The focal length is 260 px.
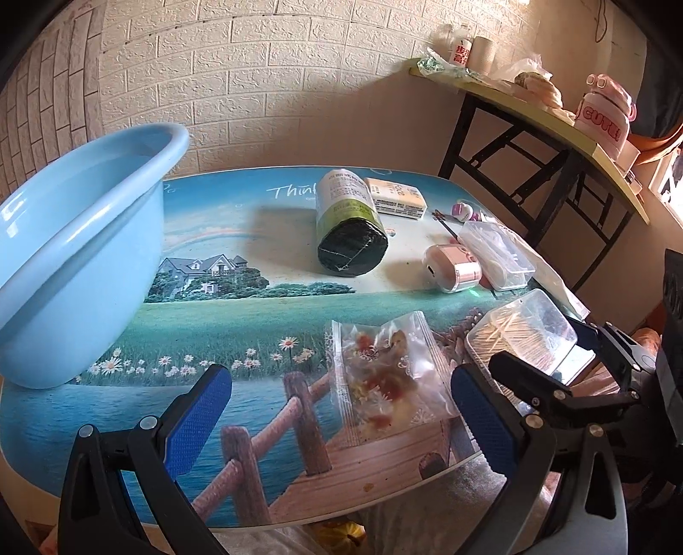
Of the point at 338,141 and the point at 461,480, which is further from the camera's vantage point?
the point at 338,141

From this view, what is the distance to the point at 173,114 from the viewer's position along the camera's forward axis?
47.9 centimetres

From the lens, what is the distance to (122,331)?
0.116m

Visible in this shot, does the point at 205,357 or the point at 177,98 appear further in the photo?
the point at 177,98

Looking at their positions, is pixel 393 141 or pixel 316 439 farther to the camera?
pixel 393 141

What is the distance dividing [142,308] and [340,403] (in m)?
0.144

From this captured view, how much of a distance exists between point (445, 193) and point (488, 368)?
0.961ft

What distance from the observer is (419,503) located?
0.306 feet

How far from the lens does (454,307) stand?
0.614 feet

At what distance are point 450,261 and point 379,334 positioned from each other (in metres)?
0.078

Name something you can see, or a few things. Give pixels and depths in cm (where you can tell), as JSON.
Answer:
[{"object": "folding side table", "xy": [533, 140], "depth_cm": 51.0}, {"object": "light blue basin", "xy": [80, 239]}, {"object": "pink case", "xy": [452, 266], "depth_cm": 18.0}, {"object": "clear snack packet", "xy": [385, 375]}]

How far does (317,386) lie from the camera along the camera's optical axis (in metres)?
0.131

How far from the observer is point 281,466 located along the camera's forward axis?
0.100 meters

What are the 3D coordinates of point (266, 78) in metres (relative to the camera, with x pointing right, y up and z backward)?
(-0.193, 0.546, -0.495)

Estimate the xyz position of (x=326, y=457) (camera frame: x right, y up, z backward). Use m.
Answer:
(-0.007, -0.079, -0.106)

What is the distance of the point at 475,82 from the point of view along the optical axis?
1.170 ft

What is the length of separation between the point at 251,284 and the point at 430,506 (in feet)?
0.569

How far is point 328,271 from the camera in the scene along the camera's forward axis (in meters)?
0.192
